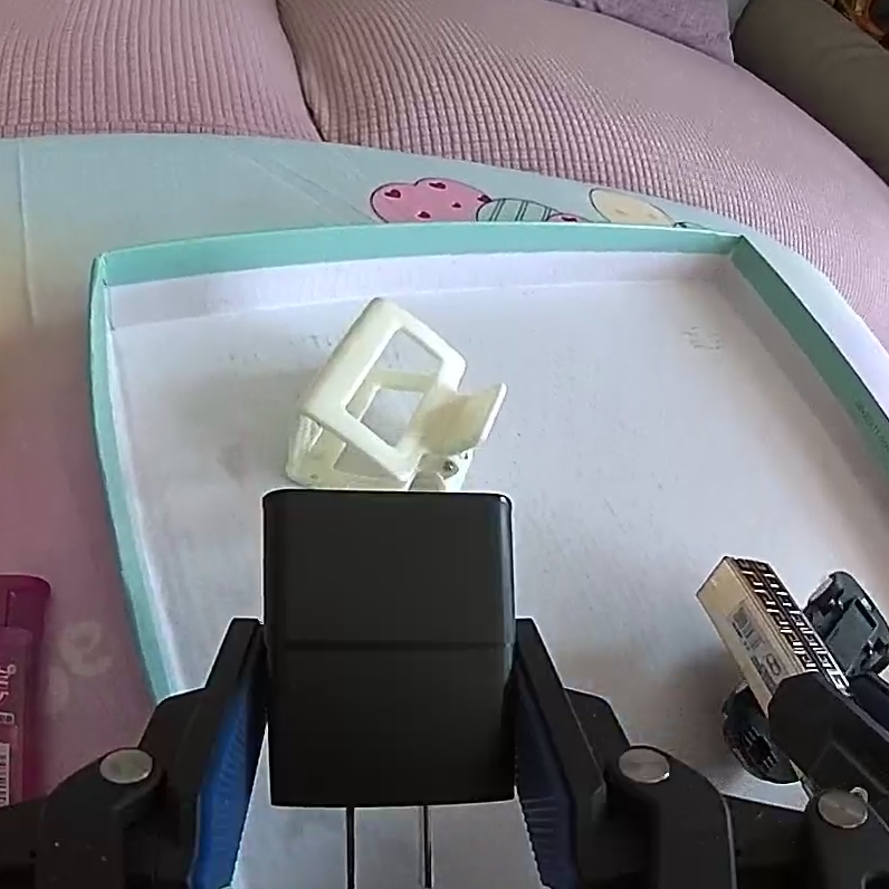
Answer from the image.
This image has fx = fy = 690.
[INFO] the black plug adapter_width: 38 millimetres
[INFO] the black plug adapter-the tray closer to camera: the black plug adapter
